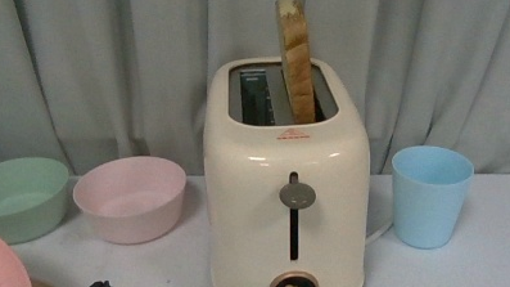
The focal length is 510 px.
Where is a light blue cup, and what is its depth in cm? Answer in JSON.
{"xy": [428, 188], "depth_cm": 46.3}
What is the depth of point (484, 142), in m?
0.588
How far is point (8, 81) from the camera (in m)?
0.552
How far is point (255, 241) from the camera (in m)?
0.380
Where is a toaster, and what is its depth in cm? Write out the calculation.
Pixel: (288, 183)
Edges: (206, 186), (368, 186)
Size in pixels = 368 - 206 = 162 px
True size ≈ 12.0 cm
Depth = focal length · true size / size in pixels = 510 · 12.0 / 162 = 37.8 cm
